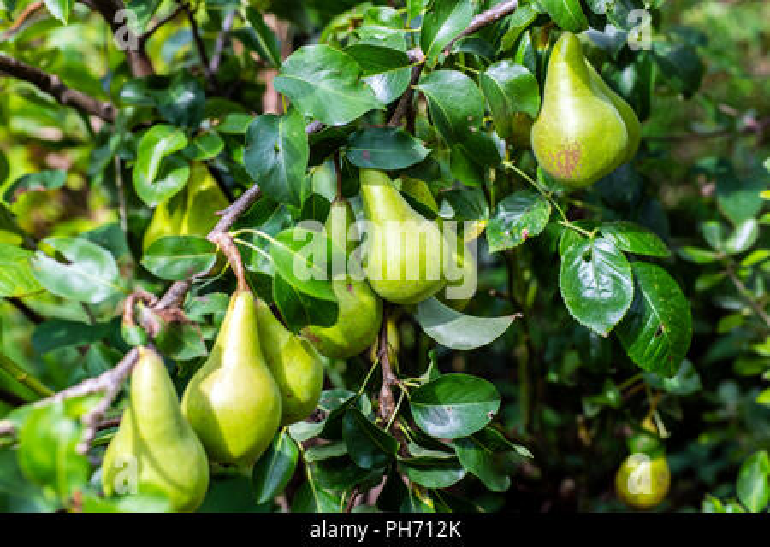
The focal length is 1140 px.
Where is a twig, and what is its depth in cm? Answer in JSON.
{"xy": [218, 229], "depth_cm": 68.6}
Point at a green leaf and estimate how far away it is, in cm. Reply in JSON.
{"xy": [656, 322], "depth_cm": 77.8}
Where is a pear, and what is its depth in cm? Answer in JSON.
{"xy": [235, 390], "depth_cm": 61.5}
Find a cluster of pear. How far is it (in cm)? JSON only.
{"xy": [264, 351], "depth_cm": 66.7}
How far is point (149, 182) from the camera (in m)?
0.840
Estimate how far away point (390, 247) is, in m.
0.695
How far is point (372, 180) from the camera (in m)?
0.719
